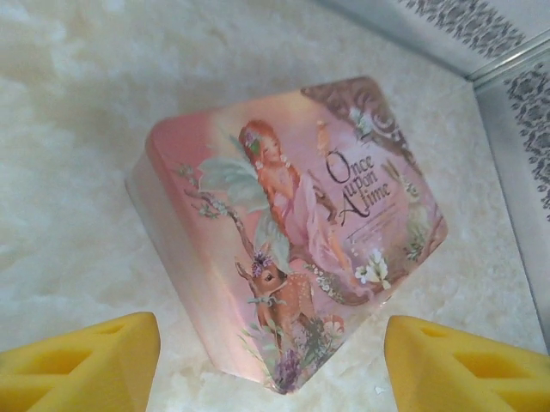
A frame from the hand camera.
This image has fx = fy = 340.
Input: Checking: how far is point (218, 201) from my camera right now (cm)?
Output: about 20.2 cm
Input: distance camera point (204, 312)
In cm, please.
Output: about 22.7 cm
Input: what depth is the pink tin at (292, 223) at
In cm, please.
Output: about 22.8 cm
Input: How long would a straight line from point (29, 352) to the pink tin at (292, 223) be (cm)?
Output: about 17.3 cm
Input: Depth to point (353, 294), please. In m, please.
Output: about 0.243 m
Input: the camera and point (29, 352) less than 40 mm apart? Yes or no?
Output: no
